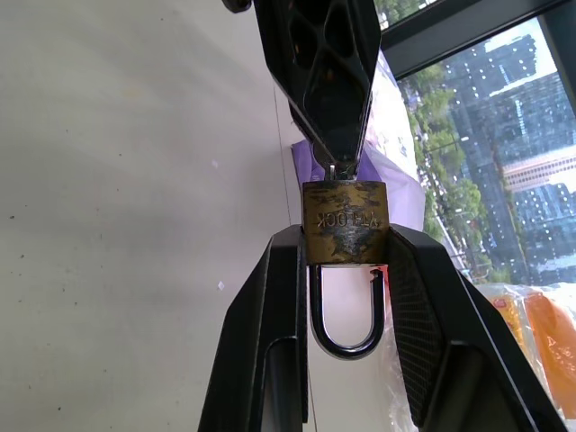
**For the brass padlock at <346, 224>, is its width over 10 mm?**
yes

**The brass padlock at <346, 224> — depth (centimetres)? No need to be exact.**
10

